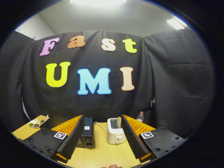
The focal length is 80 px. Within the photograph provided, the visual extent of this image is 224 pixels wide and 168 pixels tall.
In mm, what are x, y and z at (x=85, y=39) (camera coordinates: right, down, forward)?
(-293, -596, 685)

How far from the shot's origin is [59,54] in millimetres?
609

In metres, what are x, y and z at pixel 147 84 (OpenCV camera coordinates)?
(0.394, 0.006, 0.776)

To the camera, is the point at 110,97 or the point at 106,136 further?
the point at 110,97

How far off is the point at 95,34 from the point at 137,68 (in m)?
0.71

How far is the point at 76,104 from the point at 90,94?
18.2 cm

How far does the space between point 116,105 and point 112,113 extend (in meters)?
0.11

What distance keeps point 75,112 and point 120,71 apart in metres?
0.66

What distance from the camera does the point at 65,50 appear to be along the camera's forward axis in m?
0.62

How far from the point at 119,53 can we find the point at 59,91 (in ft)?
2.55

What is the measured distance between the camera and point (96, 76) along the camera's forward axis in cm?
69.4

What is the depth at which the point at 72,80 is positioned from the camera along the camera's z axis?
638mm

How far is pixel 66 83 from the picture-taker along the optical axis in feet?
2.04

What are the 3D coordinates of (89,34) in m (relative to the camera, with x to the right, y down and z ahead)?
(-0.256, -0.711, 0.699)

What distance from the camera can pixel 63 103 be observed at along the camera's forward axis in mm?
600

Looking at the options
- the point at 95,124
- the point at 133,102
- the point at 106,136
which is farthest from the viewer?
the point at 133,102

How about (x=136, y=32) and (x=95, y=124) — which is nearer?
(x=95, y=124)

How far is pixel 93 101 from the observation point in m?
0.68

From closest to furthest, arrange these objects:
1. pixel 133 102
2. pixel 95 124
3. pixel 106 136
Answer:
pixel 106 136 < pixel 95 124 < pixel 133 102

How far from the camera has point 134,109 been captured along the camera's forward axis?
2.610ft

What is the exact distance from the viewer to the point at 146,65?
78.3cm

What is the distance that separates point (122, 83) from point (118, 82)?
0.04 meters

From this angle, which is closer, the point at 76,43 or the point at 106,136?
the point at 106,136
